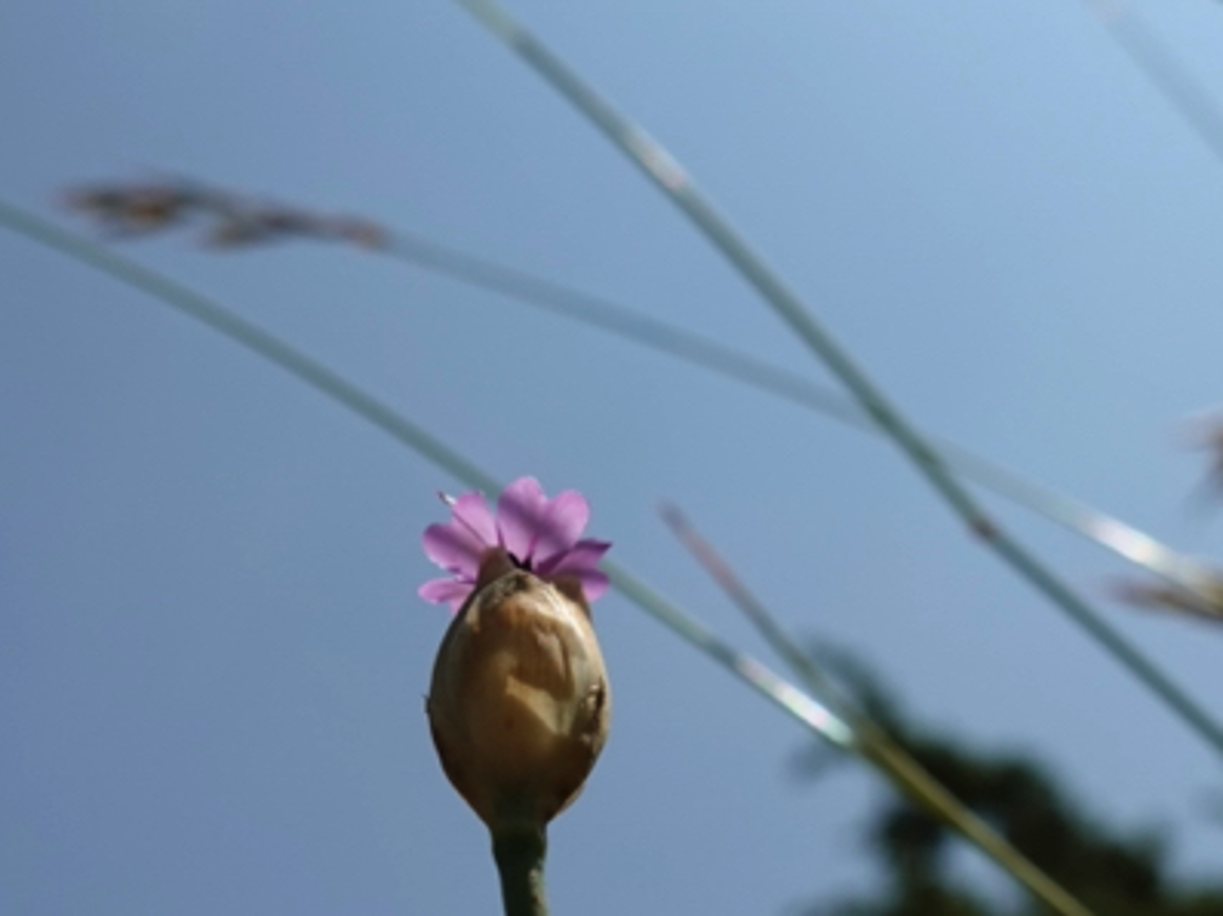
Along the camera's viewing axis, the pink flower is 5.0 in out.
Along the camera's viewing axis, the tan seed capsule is 4.6 in out.
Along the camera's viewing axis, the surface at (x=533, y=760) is 4.6 in out.
